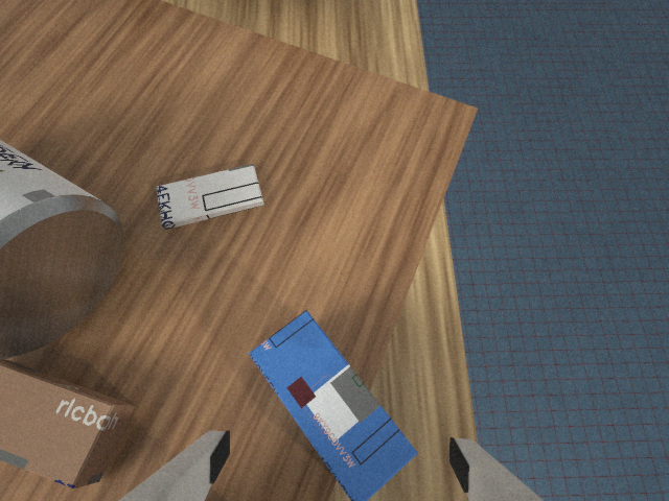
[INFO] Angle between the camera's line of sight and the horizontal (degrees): 68
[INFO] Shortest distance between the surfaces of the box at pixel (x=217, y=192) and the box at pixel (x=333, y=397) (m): 0.07
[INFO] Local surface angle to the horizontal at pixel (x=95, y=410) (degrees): 0
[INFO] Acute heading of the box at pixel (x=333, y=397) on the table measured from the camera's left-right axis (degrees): 52
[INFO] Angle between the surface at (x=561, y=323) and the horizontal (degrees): 0
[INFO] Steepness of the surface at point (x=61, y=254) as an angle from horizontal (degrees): 90
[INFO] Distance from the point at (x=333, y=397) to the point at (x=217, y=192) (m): 0.12
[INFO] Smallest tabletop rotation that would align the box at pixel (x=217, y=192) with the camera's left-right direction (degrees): 16
